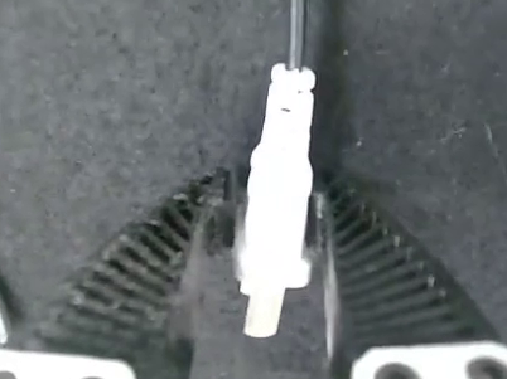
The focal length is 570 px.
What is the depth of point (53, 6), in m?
0.113
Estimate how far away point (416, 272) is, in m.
0.095
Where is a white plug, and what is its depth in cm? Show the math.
Location: (273, 263)
Opposite edges: (247, 200), (308, 201)
Span in the image = sqrt((308 - 247)**2 + (201 - 200)**2) = 61 px
Physical span ~ 1.2 cm
Depth = focal length * physical span / span in the image = 570 * 1.2 / 61 = 11.2 cm
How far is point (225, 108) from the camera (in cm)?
11.9
